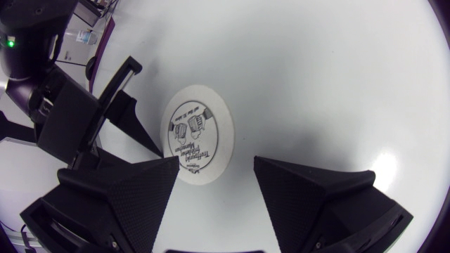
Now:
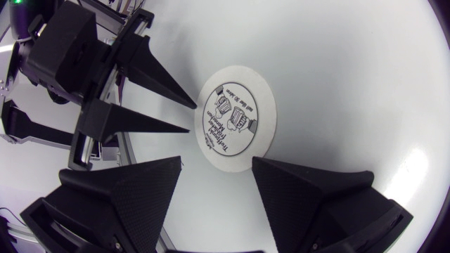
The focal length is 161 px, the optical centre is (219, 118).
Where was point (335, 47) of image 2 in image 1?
[291, 65]
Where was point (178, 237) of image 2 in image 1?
hidden
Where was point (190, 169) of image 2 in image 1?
hidden
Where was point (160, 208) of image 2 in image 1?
on the gripper
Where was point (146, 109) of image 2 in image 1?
hidden
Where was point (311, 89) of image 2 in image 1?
[264, 102]
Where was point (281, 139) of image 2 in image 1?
[236, 145]
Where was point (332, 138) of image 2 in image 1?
[281, 147]
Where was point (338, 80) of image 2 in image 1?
[290, 96]
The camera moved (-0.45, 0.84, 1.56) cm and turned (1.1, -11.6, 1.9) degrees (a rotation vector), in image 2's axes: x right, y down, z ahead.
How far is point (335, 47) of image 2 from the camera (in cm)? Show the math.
Same point in image 1: (291, 65)
Lens distortion: too large to triangulate
Depth by eye ≈ 7.9 cm
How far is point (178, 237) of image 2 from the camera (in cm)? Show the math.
Same point in image 1: hidden, so can't triangulate
Depth by eye ≈ 21.6 cm
